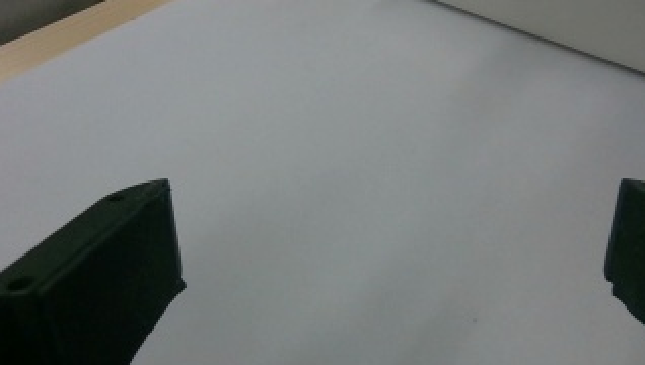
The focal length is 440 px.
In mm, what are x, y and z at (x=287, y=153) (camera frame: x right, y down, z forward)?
(-21, -18, 272)

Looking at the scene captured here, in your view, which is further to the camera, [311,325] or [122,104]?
[122,104]

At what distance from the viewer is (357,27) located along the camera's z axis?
358 mm

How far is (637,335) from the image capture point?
18.5cm

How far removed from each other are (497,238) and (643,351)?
77 millimetres

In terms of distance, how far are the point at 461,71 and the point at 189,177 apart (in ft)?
0.657

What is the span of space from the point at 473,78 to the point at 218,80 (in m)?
0.185

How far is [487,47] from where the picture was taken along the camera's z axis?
1.075ft

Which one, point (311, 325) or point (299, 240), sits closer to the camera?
point (311, 325)

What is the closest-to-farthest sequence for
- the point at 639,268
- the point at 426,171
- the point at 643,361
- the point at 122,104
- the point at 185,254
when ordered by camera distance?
the point at 639,268, the point at 643,361, the point at 185,254, the point at 426,171, the point at 122,104

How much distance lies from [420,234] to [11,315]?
191mm

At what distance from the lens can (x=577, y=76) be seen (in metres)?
0.299

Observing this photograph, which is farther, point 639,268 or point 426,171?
point 426,171

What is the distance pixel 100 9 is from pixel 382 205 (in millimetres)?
366

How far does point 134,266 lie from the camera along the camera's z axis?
0.256 feet

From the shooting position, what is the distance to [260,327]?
20.3cm

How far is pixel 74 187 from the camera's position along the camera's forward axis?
10.39 inches

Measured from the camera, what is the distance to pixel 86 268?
0.220ft

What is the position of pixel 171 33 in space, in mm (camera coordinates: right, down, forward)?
(-124, -123, 368)

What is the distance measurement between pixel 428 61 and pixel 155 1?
0.286 m

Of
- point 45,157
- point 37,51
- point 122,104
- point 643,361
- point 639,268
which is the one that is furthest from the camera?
point 37,51

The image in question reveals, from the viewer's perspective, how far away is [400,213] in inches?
9.31

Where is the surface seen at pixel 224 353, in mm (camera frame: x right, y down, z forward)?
(-42, 74, 196)
